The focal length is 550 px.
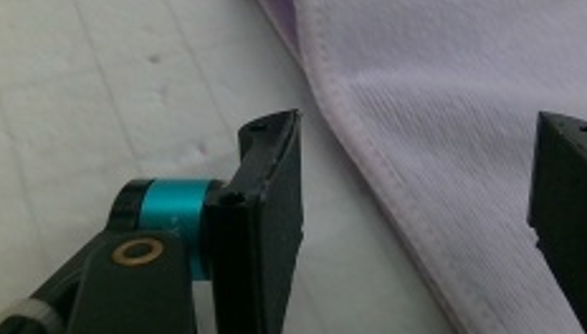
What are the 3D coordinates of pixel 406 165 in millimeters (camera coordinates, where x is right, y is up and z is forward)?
(26, 0, 126)

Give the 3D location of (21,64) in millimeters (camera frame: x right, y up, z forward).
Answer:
(-56, 22, 121)

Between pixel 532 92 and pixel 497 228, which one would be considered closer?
pixel 497 228

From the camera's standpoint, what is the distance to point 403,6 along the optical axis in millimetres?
146

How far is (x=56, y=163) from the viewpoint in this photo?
0.370 ft

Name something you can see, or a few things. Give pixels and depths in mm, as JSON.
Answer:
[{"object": "towel hem", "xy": [385, 193], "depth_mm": 119}]

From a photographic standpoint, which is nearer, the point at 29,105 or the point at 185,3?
the point at 29,105

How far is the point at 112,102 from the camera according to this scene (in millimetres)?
121

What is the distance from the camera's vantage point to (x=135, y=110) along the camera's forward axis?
122 millimetres

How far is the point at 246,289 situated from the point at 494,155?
7.4 cm

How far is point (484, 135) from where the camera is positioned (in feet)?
0.404

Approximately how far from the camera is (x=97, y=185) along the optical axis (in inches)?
4.41

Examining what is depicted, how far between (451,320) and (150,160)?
0.070m

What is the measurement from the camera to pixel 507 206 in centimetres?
11.3

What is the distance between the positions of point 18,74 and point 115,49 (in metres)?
0.020

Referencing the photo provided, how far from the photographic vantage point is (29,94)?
0.118 m

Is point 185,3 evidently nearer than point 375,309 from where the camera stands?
No

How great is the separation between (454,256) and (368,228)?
0.020 meters
